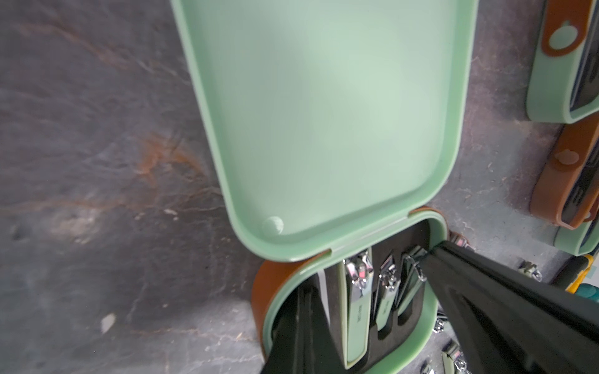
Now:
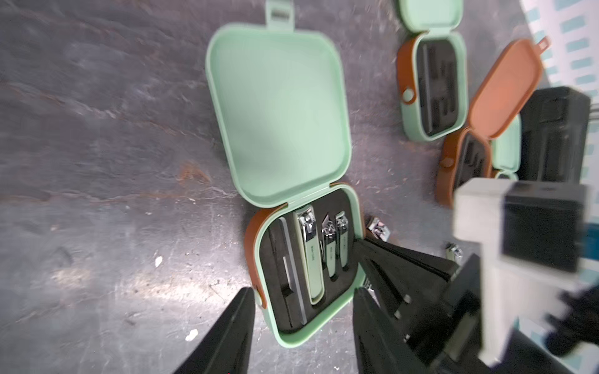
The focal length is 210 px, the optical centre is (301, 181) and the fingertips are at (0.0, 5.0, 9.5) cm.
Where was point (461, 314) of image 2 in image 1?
out of view
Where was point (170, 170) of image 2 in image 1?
[118, 150]
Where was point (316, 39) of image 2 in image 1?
out of view
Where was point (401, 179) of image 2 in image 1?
[500, 178]
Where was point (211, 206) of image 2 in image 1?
[209, 223]
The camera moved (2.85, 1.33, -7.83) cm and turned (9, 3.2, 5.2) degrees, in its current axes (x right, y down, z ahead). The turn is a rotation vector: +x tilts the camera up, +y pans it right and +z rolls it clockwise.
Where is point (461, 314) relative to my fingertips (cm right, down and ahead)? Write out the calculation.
Same point in image 1: out of view, so can't triangulate
Depth: about 13.5 cm
Right of the camera: about 10.3 cm
Down from the camera: about 8.0 cm
From the fingertips = (right, down, depth) - fingertips = (10.3, 8.0, 13.5) - (0.0, 5.0, 9.5) = (10.3, 3.0, 4.0) cm
Between the fingers? no
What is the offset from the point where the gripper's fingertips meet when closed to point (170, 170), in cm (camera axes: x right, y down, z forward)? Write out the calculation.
Same point in image 1: (118, 150)
Lens distortion: small
Corrected for the turn = (118, 150) rotated by (-9, -3.2, -5.2) degrees = (97, 200)
Parallax in x = 97 - 170 = -73 px
Pixels from centre = 97 - 301 = -204 px
Depth = (focal length * move right - pixels from centre * move ahead) / parallax = (210 * 2.85 - (-204) * (-7.83)) / (-73) = (598.5 - 1597.32) / (-73) = -998.82 / (-73) = 13.7 cm
Right of the camera = (x - centre x) * depth / focal length = (170 - 301) * 13.7 / 210 = -8.5 cm
Down from the camera = (y - centre y) * depth / focal length = (170 - 181) * 13.7 / 210 = -0.7 cm
From the fingertips = (right, down, depth) - fingertips = (-8.5, -0.7, 13.7) - (0.0, 5.0, 9.5) = (-8.5, -5.7, 4.2) cm
Between the fingers? no
